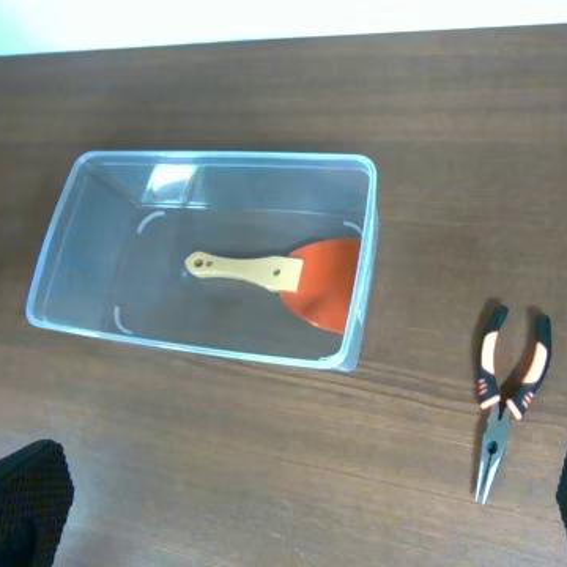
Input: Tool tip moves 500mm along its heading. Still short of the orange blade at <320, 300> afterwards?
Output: No.
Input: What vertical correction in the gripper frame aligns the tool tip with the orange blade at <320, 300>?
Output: Down 151mm.
